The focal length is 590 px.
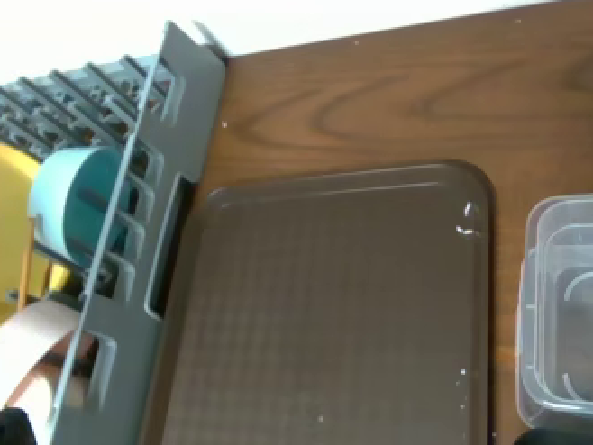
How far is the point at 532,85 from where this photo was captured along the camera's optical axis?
0.516m

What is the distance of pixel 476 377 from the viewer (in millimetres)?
430

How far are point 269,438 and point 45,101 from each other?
49.2 cm

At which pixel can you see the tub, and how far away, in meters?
(575, 287), 0.426 meters

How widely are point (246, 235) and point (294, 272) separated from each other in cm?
7.1

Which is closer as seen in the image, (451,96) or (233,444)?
(233,444)

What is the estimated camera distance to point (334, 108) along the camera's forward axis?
1.969 ft

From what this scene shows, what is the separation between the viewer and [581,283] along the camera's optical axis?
42.4 centimetres

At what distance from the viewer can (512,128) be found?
1.663 feet

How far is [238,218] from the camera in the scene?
58.6cm

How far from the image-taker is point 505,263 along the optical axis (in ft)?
1.509

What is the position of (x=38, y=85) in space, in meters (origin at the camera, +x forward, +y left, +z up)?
(0.743, 0.319, 0.170)

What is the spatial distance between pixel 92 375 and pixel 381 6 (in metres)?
0.444

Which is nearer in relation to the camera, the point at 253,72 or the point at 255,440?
the point at 255,440

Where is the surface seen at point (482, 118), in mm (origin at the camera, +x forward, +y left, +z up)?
(524, -168, 94)

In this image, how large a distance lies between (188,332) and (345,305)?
0.518ft

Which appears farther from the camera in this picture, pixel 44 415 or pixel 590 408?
pixel 44 415

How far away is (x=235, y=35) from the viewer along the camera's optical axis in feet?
2.175
